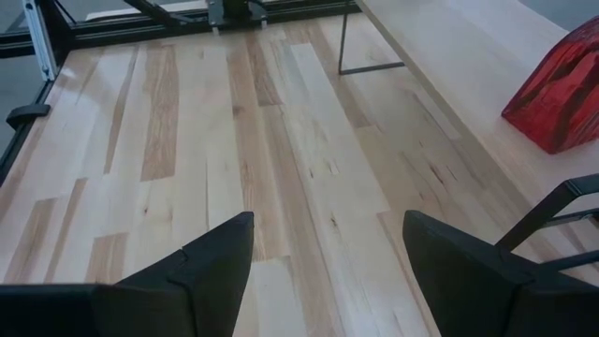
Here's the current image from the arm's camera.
In gripper coordinates, the offset from the fingertips to the red vase seen at (560,89) is 0.171 metres to the right, 0.034 metres up and 0.122 metres forward.
